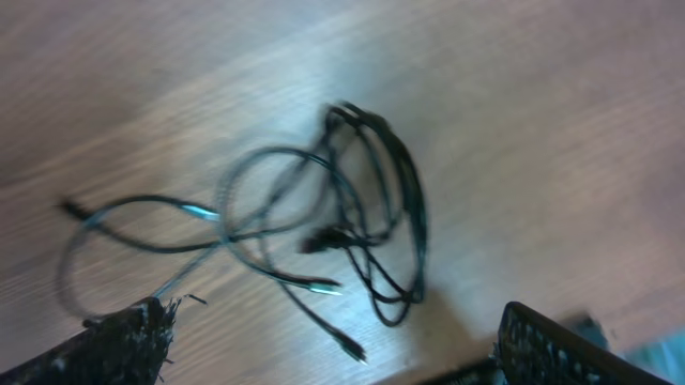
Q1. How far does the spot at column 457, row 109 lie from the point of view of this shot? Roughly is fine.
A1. Roughly 31 cm.

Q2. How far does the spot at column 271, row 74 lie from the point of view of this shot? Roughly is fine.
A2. Roughly 31 cm.

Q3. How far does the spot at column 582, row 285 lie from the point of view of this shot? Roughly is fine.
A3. Roughly 35 cm.

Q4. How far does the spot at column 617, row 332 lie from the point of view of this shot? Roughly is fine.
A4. Roughly 36 cm.

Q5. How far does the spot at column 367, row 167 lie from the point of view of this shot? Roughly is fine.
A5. Roughly 32 cm.

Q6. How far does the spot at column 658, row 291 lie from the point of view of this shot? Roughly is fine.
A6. Roughly 35 cm.

